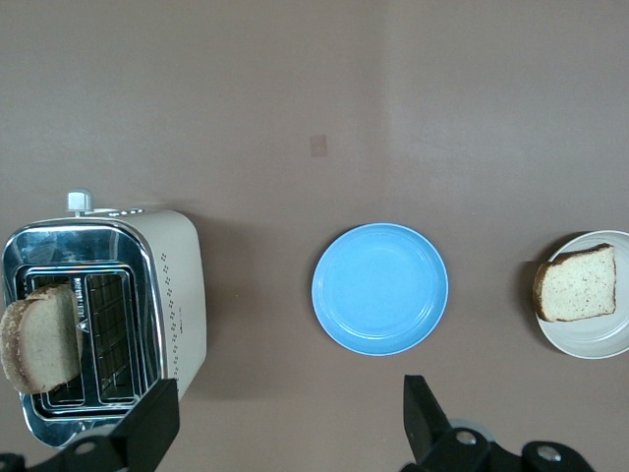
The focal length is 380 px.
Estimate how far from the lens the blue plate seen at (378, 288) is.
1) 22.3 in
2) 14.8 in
1)
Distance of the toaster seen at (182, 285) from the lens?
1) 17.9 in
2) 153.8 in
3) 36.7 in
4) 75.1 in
1)
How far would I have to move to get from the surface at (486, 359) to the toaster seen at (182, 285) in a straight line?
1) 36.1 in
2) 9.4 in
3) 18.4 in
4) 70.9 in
3)
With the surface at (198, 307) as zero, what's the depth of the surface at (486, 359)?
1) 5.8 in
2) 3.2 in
2)
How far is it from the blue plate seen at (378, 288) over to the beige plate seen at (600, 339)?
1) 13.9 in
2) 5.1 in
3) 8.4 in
1)
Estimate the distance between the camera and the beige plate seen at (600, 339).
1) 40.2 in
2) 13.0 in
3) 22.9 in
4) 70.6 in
3)
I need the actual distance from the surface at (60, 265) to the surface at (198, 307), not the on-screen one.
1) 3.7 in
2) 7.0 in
2)
